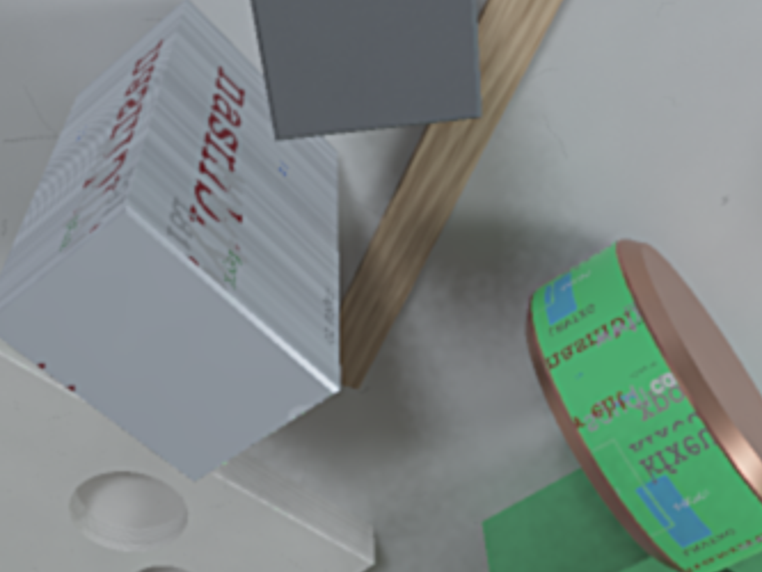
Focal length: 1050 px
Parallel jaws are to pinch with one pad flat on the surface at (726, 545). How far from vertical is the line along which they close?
Roughly 14 degrees
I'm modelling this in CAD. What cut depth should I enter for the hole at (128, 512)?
Roughly 1 cm
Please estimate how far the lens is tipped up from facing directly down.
Roughly 37 degrees
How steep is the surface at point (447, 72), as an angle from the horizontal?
Roughly 0 degrees
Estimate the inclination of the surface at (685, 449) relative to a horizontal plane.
Roughly 30 degrees
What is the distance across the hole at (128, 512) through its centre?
Roughly 4 cm
